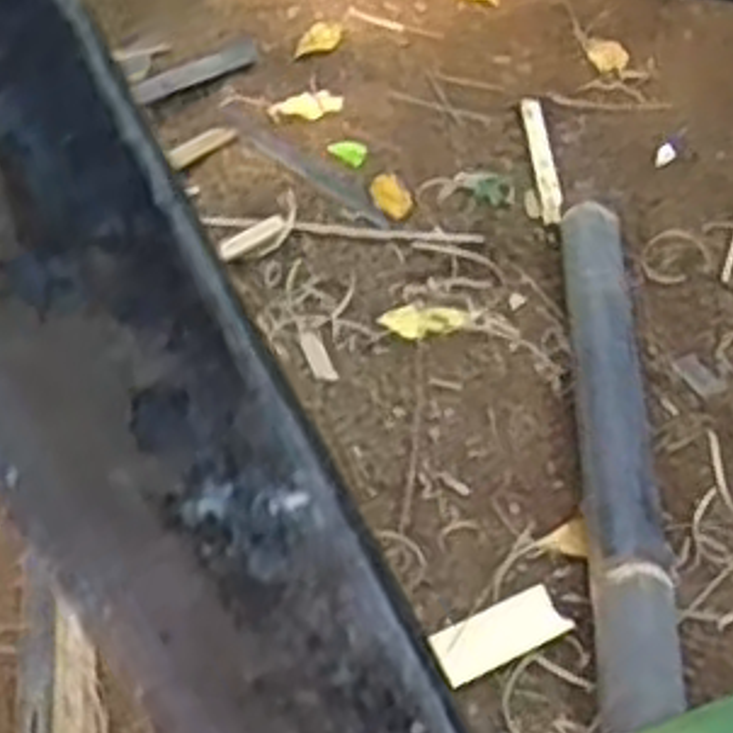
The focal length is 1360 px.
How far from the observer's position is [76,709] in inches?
37.63

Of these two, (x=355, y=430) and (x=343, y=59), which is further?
(x=343, y=59)

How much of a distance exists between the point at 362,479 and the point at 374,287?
238 mm

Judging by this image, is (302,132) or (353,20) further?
(353,20)

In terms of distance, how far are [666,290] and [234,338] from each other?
4.202ft

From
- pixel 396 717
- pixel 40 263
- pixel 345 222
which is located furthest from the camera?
pixel 345 222

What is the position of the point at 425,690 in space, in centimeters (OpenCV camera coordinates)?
(0.7, 3.7, 15.6)

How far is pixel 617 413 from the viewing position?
116.3 centimetres

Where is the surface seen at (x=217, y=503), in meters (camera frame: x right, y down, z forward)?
(-0.016, 0.015, 0.147)

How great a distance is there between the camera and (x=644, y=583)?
1005mm

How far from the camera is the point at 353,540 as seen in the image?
14.7cm

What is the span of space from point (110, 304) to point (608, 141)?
1.530 m

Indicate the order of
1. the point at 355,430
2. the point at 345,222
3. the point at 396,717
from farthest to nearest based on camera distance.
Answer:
the point at 345,222, the point at 355,430, the point at 396,717

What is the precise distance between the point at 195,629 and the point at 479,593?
943 mm

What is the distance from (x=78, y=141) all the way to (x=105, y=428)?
0.105 feet

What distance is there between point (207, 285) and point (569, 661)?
92.7 cm

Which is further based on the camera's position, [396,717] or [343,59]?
[343,59]

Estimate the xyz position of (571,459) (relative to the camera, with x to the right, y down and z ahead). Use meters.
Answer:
(0.179, 0.082, 1.181)

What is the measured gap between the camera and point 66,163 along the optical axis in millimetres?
129

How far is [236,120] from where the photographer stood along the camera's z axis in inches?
59.12

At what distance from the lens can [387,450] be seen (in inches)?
46.10

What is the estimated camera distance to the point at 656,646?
988mm

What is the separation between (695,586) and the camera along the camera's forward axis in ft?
3.559
